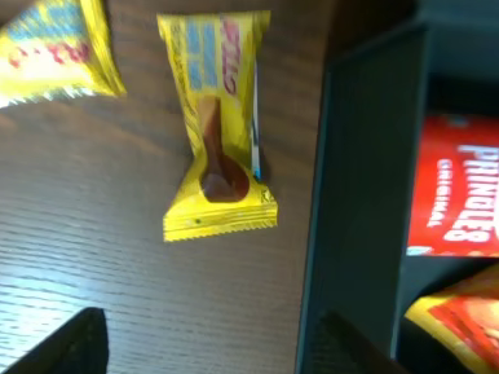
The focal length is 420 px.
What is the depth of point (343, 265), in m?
0.193
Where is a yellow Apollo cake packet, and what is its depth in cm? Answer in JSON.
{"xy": [222, 202], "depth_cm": 19.0}
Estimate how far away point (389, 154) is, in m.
0.163
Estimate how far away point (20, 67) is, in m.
0.175
